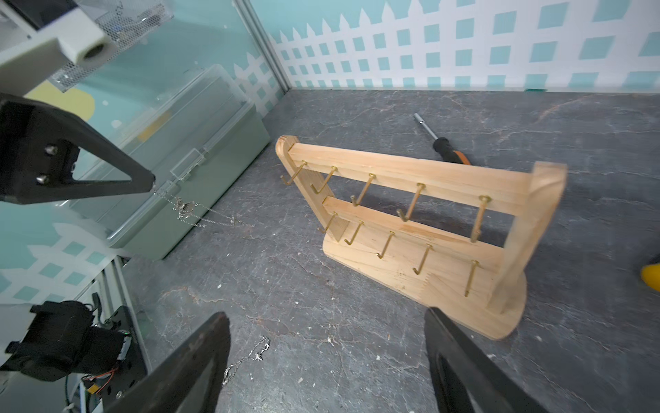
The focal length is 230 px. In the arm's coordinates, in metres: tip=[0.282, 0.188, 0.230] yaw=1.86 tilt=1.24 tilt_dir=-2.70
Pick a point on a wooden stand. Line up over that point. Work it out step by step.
Wooden stand: at (482, 296)
Where the gripper would land: (405, 392)
Error right in the image ~ 0.102 m
Error up in the image ~ 0.076 m
Image right, in the arm's axes = (cos(yaw), sin(yaw)) = (cos(1.86), sin(1.86)) = (-0.285, 0.958)
Image up, in the arm's axes = (-sin(yaw), cos(yaw)) = (-0.958, -0.285)
Move = error right * image right + error up * image up = 0.102 * (-0.285, 0.958) + 0.076 * (-0.958, -0.285) = (-0.102, 0.076) m
New position = tip + move = (0.282, 0.188) + (-0.102, 0.076) = (0.180, 0.264) m
Length of the move = sqrt((-0.102)**2 + 0.076**2) = 0.127 m
Lined up before moving (within 0.02 m)? 0.127 >= 0.02, so no
